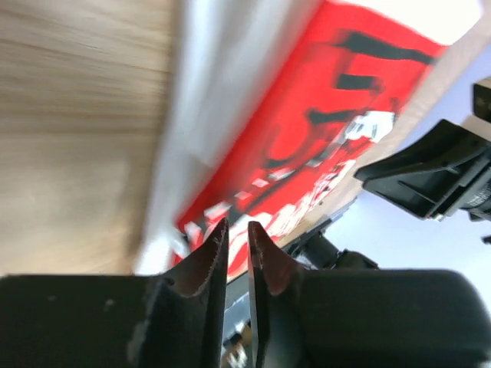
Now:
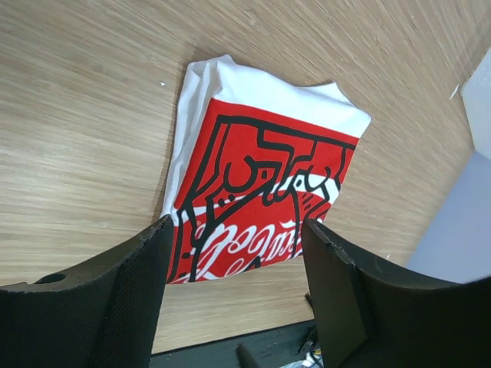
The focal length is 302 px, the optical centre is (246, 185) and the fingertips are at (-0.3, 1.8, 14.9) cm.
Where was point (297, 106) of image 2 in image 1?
out of view
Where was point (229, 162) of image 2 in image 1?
[276, 127]
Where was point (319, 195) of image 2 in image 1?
[366, 136]
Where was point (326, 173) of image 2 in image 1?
[390, 107]
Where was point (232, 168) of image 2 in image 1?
[281, 134]
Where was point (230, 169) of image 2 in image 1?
[278, 137]
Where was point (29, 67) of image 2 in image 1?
out of view
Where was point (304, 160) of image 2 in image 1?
[376, 94]
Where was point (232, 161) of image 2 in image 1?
[284, 123]
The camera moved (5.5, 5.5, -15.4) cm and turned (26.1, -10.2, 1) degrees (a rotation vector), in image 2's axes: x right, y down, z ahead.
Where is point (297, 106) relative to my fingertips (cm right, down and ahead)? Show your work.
In image 1: out of view, so can't triangulate
Estimated depth ≈ 29.9 cm
Right of the camera = (x − centre x) × depth ÷ focal length = (297 − 246) × 29.9 ÷ 302 = 5.0 cm
Down from the camera = (y − centre y) × depth ÷ focal length = (106 − 185) × 29.9 ÷ 302 = -7.8 cm
Offset = (right, down, depth) − fingertips = (5.0, -7.8, 29.9) − (-0.3, 1.8, 14.9) = (5.3, -9.6, 15.0) cm
Between the fingers? no
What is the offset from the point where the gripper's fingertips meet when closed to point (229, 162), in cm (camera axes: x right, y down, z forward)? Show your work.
In image 1: (276, 127)
Lens distortion: small
With the camera's turn undone = (276, 127) rotated by (-26.1, 10.2, -1) degrees = (334, 267)
Shift in x = 334 − 229 = 105 px
Pixels from centre = 334 − 246 = 88 px
Depth = (focal length × move right − pixels from centre × move ahead) ÷ shift = (302 × 5.5 − 88 × (-15.4)) ÷ 105 = (1661 − (-1355.2)) ÷ 105 = 3016.2 ÷ 105 = 28.7 cm
Right of the camera = (x − centre x) × depth ÷ focal length = (229 − 246) × 28.7 ÷ 302 = -1.6 cm
Down from the camera = (y − centre y) × depth ÷ focal length = (162 − 185) × 28.7 ÷ 302 = -2.2 cm
Offset = (right, down, depth) − fingertips = (-1.6, -2.2, 28.7) − (-0.3, 1.8, 14.9) = (-1.3, -4.0, 13.8) cm
Between the fingers? no
